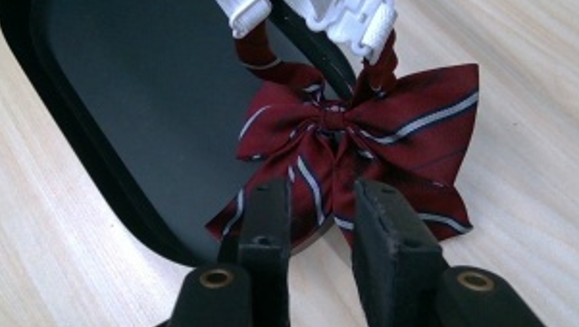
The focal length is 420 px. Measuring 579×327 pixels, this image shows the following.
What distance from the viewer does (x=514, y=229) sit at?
22.5 cm

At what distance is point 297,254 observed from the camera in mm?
237

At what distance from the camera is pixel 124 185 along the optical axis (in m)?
0.263

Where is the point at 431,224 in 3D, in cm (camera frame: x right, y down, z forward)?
(7.4, 3.2, 21.7)

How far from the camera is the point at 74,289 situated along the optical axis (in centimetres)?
25.1

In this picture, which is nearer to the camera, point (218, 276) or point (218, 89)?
point (218, 276)

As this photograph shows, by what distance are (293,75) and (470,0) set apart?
13.1 centimetres

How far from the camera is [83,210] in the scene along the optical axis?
0.264m

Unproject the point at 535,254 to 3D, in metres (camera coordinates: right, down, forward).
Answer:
(0.129, 0.048, 0.220)

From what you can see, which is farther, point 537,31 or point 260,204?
point 537,31

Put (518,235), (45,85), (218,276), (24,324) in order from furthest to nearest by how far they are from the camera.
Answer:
(45,85) > (24,324) > (518,235) > (218,276)

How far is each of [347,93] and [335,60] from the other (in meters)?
0.022

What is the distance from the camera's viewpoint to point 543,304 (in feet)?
0.699

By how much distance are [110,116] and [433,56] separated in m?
0.210

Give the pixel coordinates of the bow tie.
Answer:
(410,131)

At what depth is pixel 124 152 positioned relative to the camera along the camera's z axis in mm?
269

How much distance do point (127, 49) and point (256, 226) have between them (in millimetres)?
251

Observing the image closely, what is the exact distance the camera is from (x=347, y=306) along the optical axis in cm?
22.6
